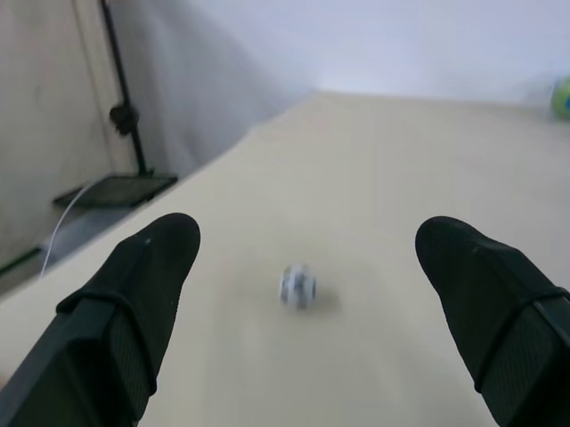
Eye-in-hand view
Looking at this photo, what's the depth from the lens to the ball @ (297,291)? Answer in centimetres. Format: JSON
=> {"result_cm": 20.5}
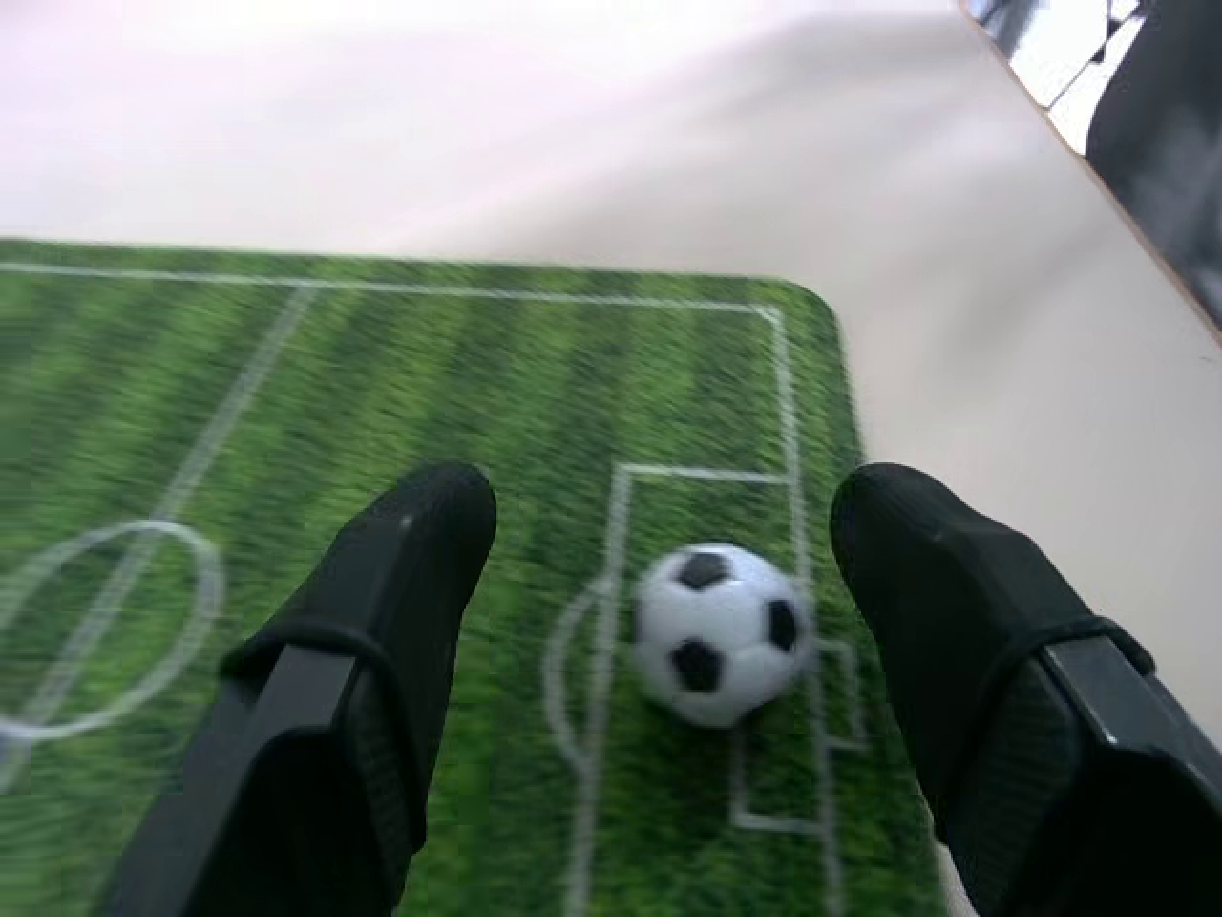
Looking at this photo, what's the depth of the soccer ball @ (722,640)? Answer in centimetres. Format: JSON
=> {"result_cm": 9.7}
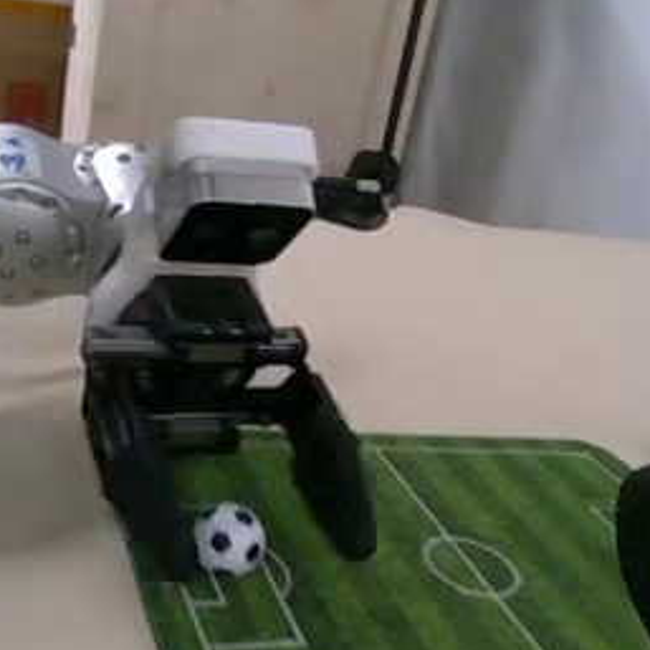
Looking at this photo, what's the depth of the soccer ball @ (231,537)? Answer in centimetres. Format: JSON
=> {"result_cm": 30.9}
